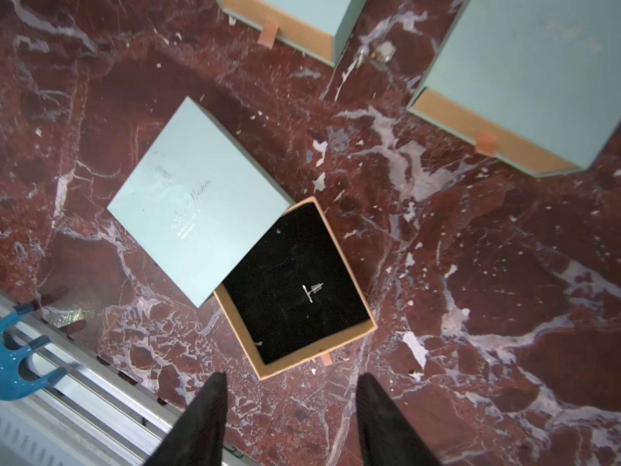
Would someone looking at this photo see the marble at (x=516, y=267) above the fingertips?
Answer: yes
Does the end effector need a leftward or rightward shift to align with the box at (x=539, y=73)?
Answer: right
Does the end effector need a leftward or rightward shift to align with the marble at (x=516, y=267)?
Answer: right
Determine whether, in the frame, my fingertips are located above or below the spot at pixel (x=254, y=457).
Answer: above
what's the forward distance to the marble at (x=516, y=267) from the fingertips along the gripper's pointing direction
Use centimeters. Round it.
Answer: 9 cm
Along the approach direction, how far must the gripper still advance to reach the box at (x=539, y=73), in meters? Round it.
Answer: 0.09 m
